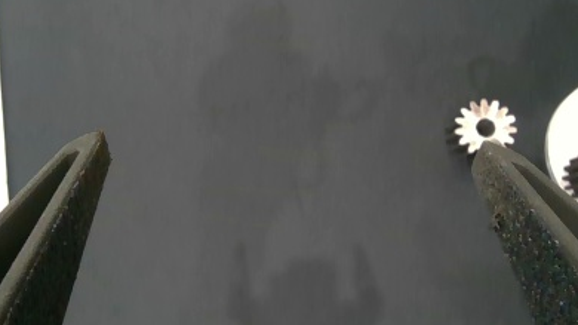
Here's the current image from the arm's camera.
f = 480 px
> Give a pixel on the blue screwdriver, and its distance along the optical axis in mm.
Not in this picture.
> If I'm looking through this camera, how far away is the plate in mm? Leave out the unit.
440
